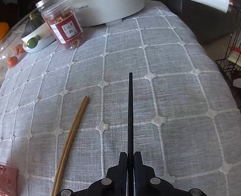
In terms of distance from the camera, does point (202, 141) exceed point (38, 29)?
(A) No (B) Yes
A

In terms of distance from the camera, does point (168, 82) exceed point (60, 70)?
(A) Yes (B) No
B

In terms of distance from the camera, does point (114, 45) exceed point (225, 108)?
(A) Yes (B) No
A

